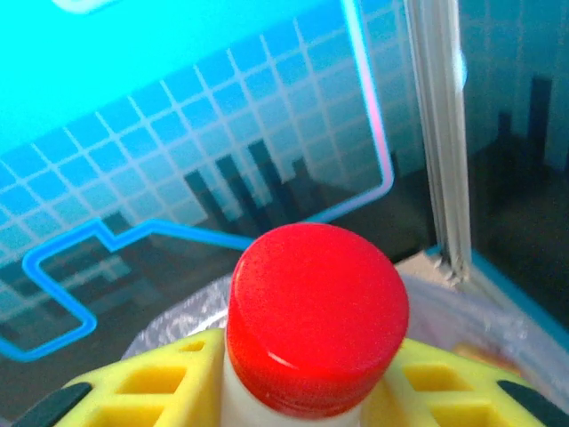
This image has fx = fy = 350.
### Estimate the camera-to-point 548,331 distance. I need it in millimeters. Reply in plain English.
Along the camera's viewing axis, point 548,331 is 448mm out.

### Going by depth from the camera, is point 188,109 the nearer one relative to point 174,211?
Yes

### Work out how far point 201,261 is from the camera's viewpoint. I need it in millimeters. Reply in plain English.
The depth of point 201,261 is 487mm.

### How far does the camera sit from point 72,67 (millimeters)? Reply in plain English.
In camera coordinates, point 72,67 has a depth of 331mm.

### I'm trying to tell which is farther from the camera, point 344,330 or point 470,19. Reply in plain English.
In terms of distance to the camera, between point 344,330 and point 470,19 the larger belongs to point 470,19.

